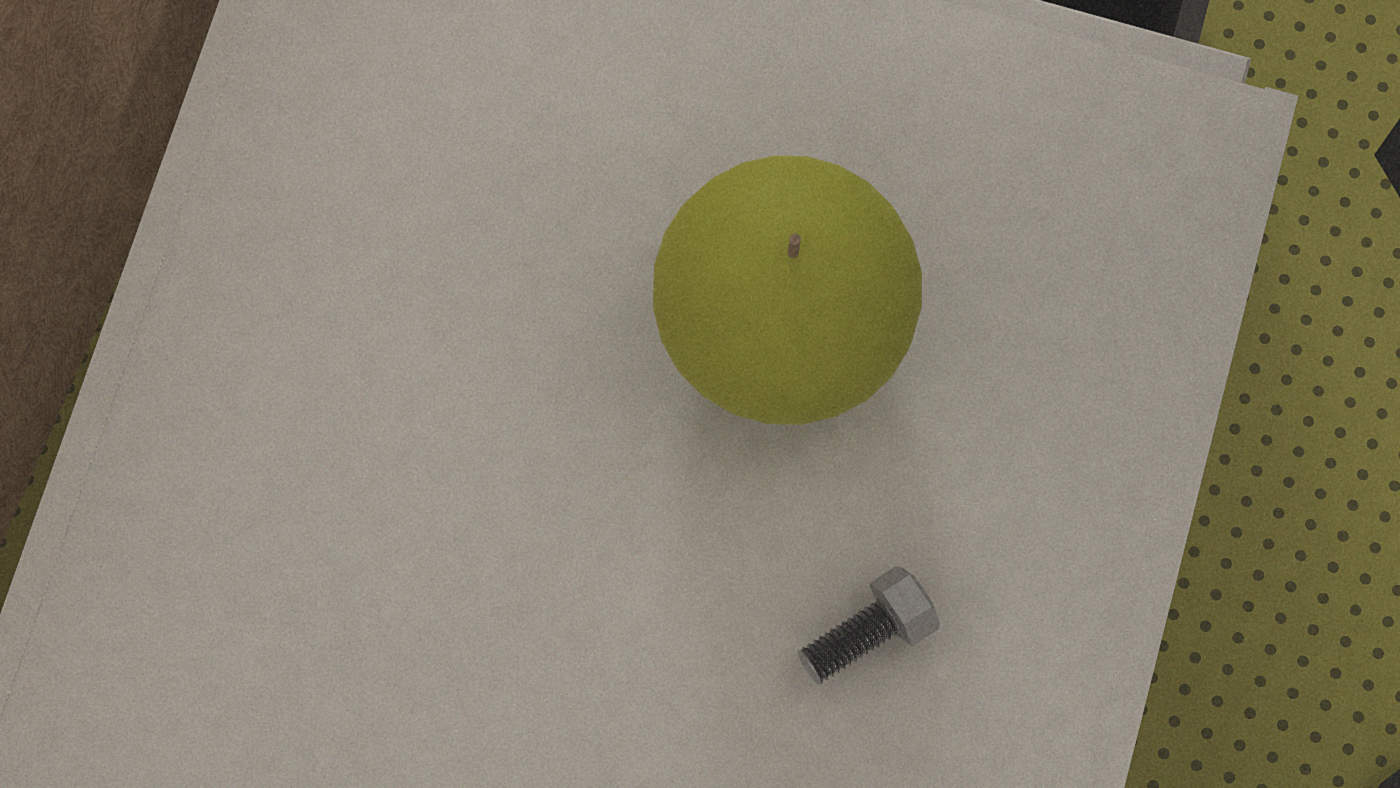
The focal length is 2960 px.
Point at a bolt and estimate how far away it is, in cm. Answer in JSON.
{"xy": [874, 625], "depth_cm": 68.9}
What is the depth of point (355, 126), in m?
0.732
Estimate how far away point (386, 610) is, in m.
0.701
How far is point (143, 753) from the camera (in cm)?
69.1
